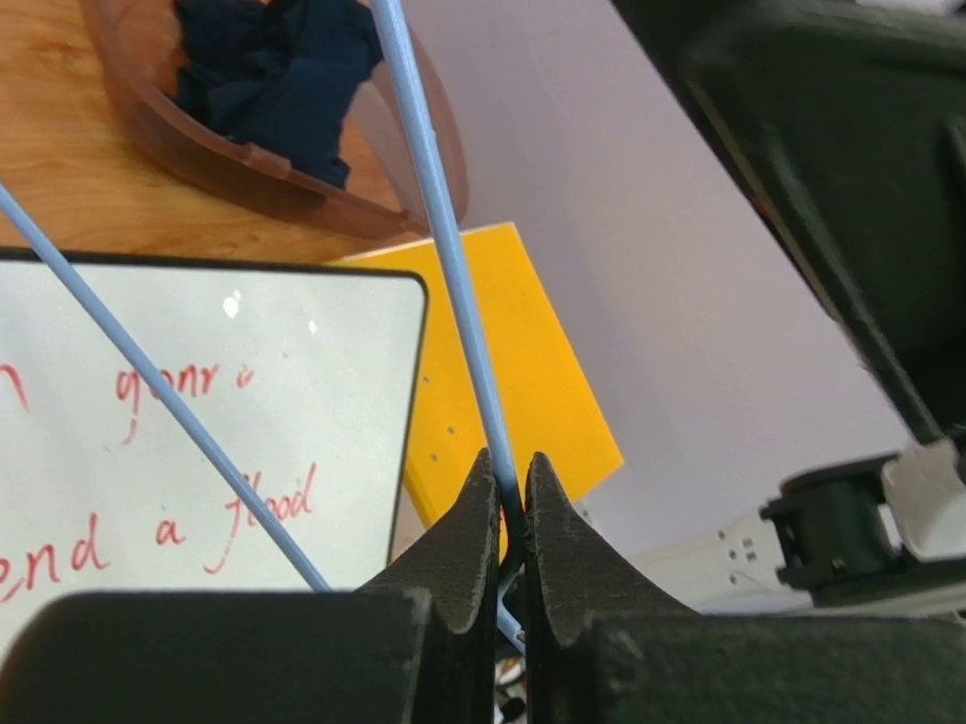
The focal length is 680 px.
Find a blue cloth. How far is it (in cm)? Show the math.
Location: (283, 54)
Endpoints: (178, 91), (355, 91)
Size in the image = 355 - 178 = 177 px
Actual size ≈ 14.8 cm
Depth = focal length * actual size / size in the image = 680 * 14.8 / 177 = 56.9 cm
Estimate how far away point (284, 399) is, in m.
0.424
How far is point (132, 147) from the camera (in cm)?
58.7
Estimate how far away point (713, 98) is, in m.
0.085
